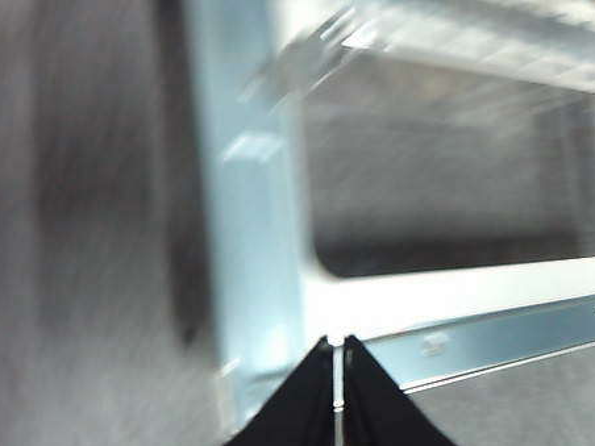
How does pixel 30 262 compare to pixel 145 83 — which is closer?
pixel 30 262

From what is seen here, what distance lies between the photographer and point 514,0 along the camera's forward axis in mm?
266

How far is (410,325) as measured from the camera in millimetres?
211

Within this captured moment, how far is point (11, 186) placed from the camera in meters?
0.183

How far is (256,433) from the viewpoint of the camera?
0.085 meters

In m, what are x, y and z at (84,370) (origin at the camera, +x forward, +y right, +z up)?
(0.190, -0.065, -0.045)

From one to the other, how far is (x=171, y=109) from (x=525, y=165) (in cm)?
20.9

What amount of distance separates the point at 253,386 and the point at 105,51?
0.389 ft

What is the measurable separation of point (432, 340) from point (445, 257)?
7.8 cm

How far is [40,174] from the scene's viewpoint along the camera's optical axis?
187mm

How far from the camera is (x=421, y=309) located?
21.6 cm

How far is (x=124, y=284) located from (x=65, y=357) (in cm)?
2.7

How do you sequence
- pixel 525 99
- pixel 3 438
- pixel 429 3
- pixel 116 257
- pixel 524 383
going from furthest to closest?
pixel 525 99 > pixel 524 383 > pixel 429 3 > pixel 116 257 > pixel 3 438

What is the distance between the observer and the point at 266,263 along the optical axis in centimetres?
18.1

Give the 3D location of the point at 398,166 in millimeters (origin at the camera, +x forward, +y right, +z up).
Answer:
(272, 46, 26)

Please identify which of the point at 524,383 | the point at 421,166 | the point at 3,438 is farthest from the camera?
the point at 524,383

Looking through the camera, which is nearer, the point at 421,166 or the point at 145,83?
the point at 145,83

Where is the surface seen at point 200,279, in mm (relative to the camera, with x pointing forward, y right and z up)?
(213, -34, -20)

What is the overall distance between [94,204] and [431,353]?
0.125m

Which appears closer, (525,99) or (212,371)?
(212,371)

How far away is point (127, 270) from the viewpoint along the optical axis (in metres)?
0.199

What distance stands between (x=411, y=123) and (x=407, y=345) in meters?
0.117

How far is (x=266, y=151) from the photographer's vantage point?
0.609 feet
